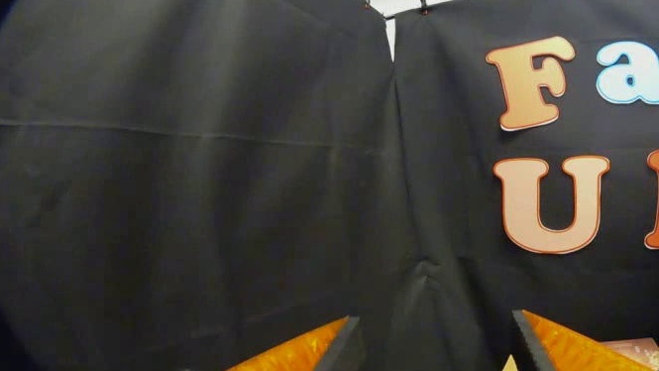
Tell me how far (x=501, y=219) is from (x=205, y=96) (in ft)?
2.82

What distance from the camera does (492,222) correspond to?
0.87 meters

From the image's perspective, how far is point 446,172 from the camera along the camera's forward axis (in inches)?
37.42

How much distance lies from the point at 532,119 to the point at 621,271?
1.913 ft

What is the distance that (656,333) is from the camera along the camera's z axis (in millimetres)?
440

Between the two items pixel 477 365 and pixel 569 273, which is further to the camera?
pixel 477 365

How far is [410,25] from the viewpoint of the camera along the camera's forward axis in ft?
3.35

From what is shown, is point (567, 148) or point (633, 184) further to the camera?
point (567, 148)

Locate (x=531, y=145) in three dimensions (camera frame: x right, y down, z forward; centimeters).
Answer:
(57.5, -13.3, 77.0)

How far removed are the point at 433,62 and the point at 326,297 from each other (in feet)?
2.94

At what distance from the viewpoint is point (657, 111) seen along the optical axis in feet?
1.61

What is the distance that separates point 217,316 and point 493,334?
89.1 centimetres

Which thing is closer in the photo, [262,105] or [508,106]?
[262,105]

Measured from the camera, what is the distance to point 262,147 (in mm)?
607

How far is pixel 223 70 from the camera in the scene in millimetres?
535

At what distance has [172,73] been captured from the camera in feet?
1.50

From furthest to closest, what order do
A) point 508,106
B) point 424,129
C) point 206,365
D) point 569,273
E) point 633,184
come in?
point 424,129, point 508,106, point 569,273, point 633,184, point 206,365

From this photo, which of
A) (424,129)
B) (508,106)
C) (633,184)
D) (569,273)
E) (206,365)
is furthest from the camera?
(424,129)

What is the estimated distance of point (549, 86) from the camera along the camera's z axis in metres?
0.73

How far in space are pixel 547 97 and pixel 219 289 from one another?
38.81 inches

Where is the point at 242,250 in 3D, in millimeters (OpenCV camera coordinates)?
(-162, 128, 546)

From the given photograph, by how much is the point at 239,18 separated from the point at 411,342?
1.07 meters

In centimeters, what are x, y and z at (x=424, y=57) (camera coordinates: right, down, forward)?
(30.7, -51.4, 99.1)
